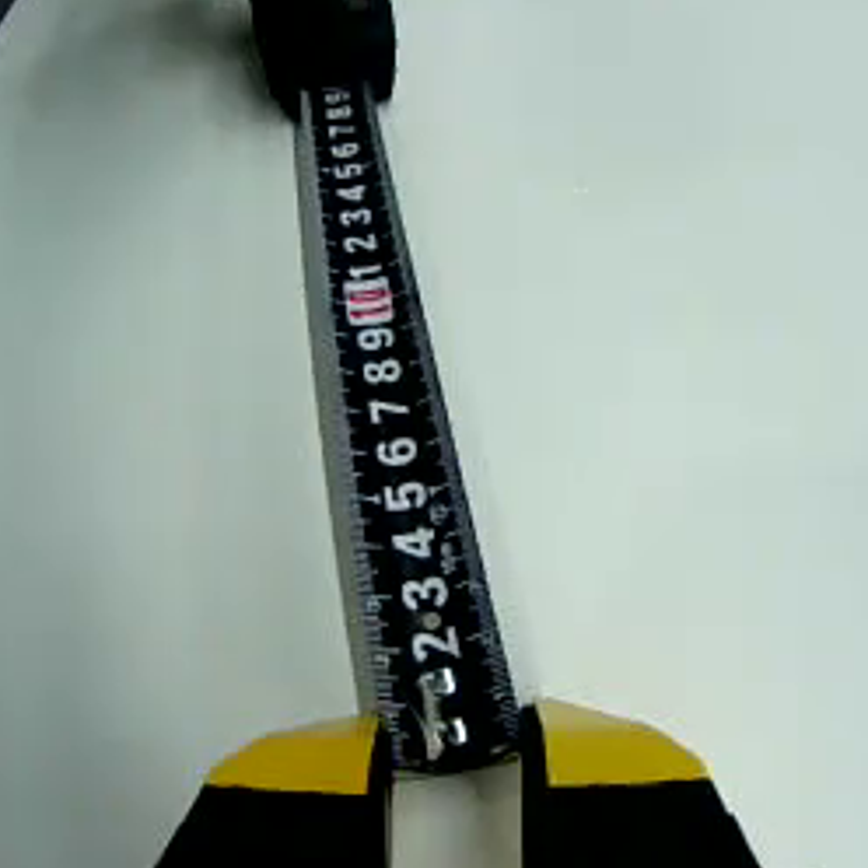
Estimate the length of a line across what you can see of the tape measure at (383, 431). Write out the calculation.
True span ~ 2.5 cm
Opposite edges: (326, 445), (445, 416)
Span in pixels = sqrt((445 - 326)**2 + (445 - 416)**2) = 122 px
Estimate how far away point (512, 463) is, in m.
0.16
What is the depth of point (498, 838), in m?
0.11
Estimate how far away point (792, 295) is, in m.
0.18
